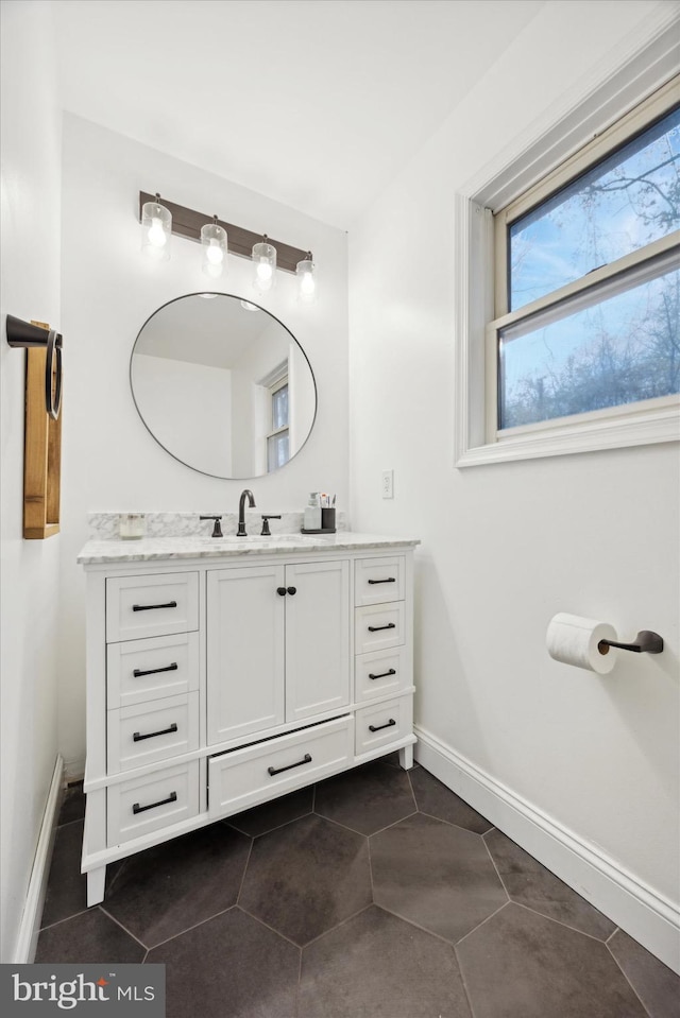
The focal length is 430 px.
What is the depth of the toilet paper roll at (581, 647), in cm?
104.7
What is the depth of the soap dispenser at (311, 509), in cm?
194.6
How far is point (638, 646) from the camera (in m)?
1.003
